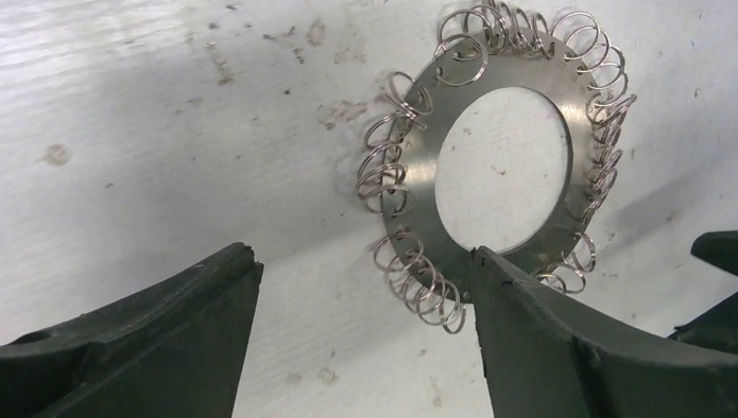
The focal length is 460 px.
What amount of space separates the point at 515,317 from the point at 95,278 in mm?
148

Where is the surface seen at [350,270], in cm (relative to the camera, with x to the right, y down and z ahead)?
(-0.8, 2.8, 21.0)

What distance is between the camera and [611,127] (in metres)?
0.25

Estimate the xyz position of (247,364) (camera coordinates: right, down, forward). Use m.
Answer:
(-0.052, 0.068, 0.201)

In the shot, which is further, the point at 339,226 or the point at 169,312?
the point at 339,226

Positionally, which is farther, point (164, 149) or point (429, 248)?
point (429, 248)

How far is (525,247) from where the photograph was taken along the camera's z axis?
250 mm

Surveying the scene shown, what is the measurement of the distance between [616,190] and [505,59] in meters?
0.12

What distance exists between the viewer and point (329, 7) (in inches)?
6.94

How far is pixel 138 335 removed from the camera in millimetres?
79

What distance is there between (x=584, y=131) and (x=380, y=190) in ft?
0.41

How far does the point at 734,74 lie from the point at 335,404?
1.050 feet

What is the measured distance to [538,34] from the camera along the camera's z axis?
21.8 centimetres

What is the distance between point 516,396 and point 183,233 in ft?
0.43

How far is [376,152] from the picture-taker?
19.9cm

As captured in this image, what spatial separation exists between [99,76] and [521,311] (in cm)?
14.9

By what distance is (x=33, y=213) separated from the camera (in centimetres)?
15.4

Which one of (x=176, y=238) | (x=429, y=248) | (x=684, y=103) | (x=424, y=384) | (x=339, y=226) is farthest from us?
(x=684, y=103)

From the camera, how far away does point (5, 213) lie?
0.496 ft

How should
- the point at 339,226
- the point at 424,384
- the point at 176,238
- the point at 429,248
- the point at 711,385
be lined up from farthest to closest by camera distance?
the point at 424,384 > the point at 429,248 > the point at 339,226 > the point at 176,238 > the point at 711,385

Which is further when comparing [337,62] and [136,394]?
[337,62]

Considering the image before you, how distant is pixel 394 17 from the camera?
0.19 meters

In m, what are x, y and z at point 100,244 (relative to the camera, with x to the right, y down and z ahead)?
(-0.096, 0.013, 0.165)
